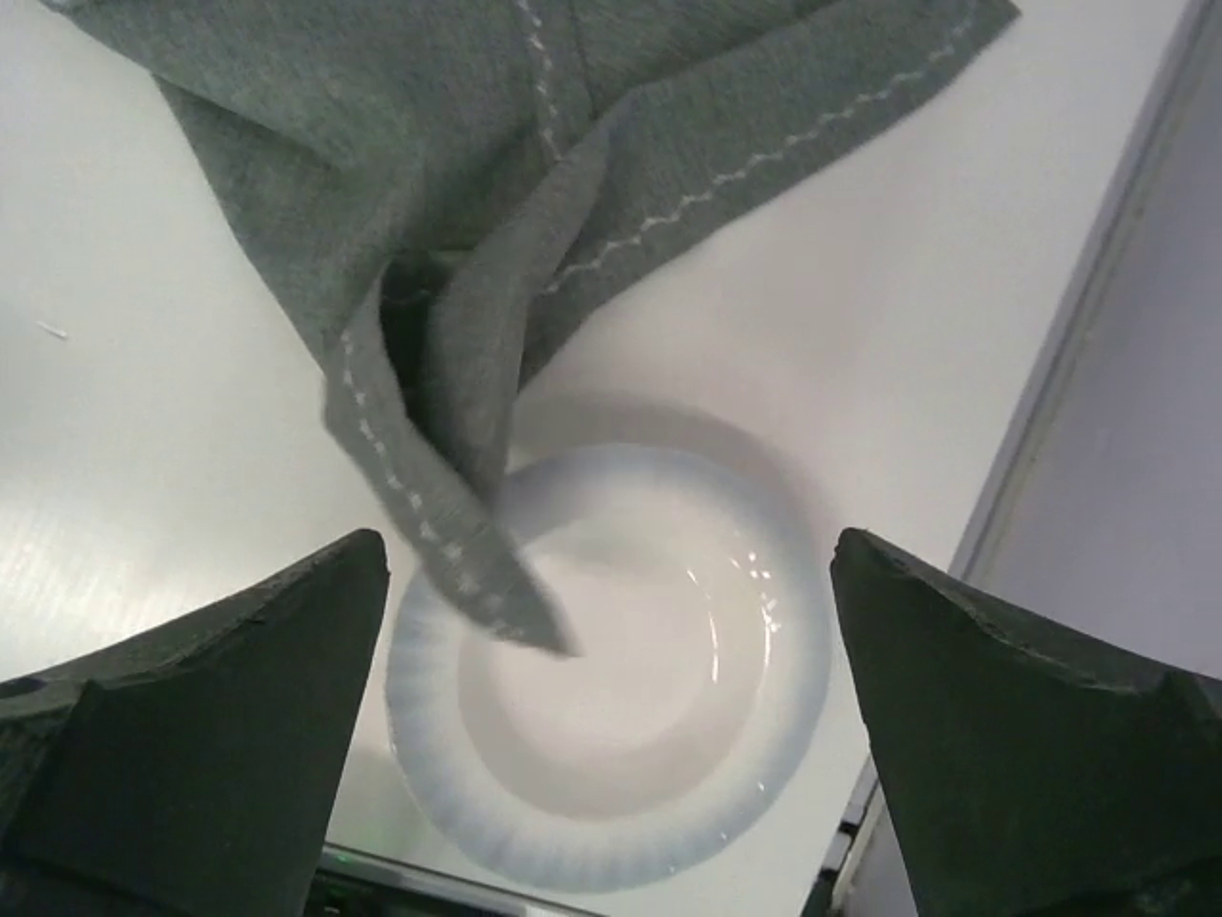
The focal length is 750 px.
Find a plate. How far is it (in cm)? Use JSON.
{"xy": [650, 707], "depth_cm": 37.2}
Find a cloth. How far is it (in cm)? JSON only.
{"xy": [516, 172], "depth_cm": 34.1}
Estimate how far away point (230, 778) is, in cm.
8.8
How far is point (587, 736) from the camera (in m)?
0.366
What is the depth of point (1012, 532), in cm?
46.7
